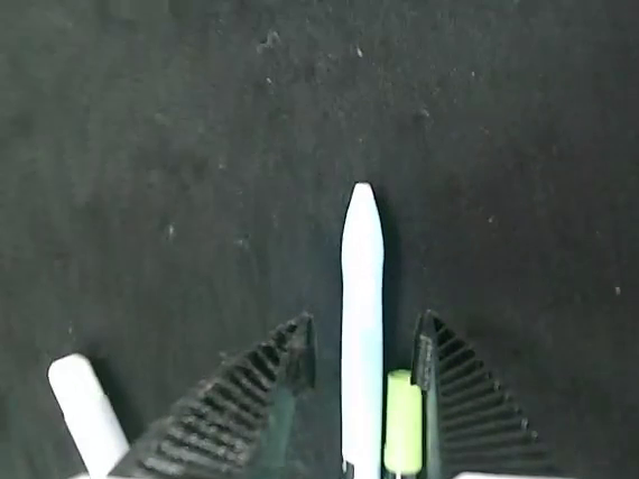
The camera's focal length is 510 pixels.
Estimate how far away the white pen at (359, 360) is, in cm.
13.7
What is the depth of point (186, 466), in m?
0.084
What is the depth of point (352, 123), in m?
0.138
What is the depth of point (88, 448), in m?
0.153
